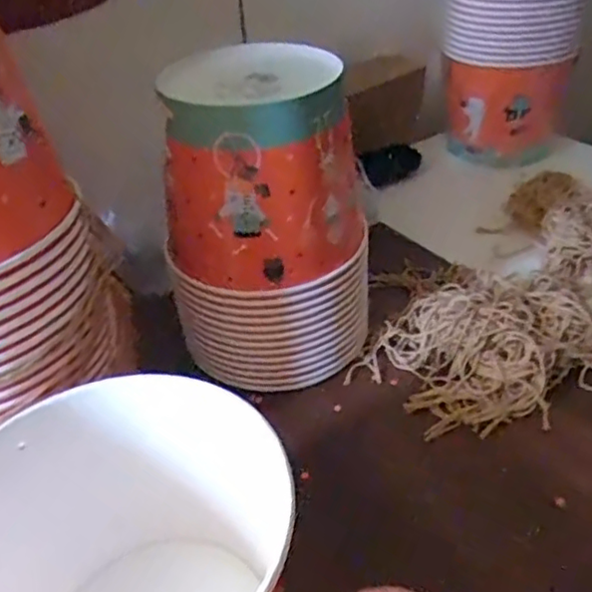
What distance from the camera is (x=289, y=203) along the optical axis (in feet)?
1.398

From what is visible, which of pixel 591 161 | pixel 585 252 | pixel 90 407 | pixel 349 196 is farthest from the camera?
pixel 591 161

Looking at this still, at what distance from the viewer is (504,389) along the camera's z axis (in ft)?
1.556

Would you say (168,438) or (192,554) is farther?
(192,554)

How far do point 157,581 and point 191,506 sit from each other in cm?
5.2

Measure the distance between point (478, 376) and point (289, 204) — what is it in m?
0.201

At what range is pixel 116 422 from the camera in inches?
13.72

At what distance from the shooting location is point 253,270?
17.65 inches

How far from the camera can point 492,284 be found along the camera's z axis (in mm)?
581

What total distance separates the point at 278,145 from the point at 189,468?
20.6 cm

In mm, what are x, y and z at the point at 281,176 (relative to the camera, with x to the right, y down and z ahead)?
(-10, -78, 412)

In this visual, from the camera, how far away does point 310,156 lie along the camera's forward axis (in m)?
0.414

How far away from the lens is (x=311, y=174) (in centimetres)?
42.2

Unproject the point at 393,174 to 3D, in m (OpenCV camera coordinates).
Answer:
(0.126, -0.157, 0.814)

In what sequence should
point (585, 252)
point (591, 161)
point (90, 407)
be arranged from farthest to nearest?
point (591, 161) → point (585, 252) → point (90, 407)

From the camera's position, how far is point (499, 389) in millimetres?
474

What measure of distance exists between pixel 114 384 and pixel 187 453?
58 mm

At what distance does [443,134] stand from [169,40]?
14.47 inches

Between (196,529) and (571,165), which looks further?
(571,165)

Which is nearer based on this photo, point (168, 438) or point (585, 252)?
point (168, 438)

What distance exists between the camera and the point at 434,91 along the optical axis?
2.588 ft

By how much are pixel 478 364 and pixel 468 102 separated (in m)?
0.437

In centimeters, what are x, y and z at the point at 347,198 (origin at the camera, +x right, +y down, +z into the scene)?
(3.8, -7.1, 45.9)
